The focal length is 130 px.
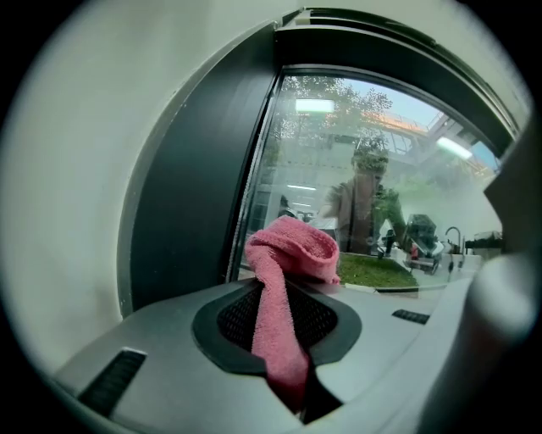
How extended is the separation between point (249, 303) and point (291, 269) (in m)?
0.042

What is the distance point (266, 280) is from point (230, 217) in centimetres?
7.8

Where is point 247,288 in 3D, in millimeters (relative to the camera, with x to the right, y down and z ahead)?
(-17, 51, 80)

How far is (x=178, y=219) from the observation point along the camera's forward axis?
86 mm

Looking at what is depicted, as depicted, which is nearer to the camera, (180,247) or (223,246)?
(180,247)

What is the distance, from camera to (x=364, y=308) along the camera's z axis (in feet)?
0.154

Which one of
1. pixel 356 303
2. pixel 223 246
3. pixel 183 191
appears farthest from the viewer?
pixel 223 246

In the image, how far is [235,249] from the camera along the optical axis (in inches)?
5.75

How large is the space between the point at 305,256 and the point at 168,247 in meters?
0.107

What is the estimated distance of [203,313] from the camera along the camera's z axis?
0.050 m

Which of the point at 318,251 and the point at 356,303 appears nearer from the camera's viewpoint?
the point at 356,303

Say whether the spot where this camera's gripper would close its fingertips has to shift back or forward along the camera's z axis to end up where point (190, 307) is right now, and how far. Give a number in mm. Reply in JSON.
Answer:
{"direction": "back", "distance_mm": 58}

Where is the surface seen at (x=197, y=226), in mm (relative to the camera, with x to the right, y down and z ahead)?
(-65, 10, 103)

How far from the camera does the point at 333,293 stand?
6.7 centimetres

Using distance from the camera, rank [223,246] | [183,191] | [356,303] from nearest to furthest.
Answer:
[356,303]
[183,191]
[223,246]

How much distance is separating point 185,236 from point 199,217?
21 millimetres

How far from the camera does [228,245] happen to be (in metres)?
0.138

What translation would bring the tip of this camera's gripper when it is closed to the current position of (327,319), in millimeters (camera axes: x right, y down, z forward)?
(21, 2, -57)

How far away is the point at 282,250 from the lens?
0.100 metres

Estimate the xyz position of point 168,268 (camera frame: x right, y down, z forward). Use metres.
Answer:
(-0.081, 0.042, 0.081)

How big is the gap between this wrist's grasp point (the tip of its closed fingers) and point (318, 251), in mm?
39

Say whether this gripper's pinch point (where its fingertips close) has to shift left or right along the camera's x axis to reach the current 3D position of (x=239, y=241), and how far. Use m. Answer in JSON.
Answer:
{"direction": "left", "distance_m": 0.047}

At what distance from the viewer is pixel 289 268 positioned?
0.099 m

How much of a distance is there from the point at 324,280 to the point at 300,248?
3.5cm

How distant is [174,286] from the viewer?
8.5 cm

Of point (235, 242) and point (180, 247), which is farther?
point (235, 242)

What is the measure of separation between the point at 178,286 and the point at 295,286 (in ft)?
0.329
